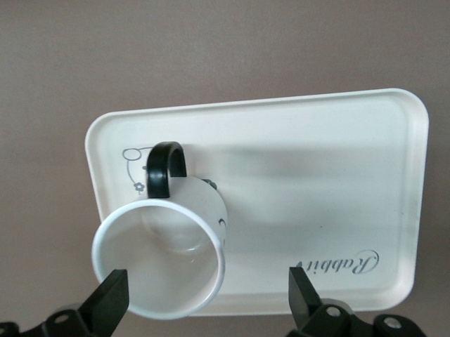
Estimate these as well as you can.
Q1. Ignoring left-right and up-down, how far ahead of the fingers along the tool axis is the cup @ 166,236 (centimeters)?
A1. It's 11.1 centimeters.

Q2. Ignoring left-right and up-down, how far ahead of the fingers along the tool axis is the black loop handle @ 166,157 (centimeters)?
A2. It's 4.0 centimeters.

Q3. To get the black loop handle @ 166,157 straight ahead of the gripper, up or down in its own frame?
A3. Move up.

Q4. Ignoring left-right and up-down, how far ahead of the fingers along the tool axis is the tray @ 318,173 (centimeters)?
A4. It's 10.1 centimeters.

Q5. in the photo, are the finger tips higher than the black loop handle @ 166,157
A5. No.

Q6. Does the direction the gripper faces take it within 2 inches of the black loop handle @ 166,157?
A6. no

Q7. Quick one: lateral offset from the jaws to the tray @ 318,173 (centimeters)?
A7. It comes to 9.7 centimeters right.

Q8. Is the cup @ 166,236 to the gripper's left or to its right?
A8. Left for the cup @ 166,236.

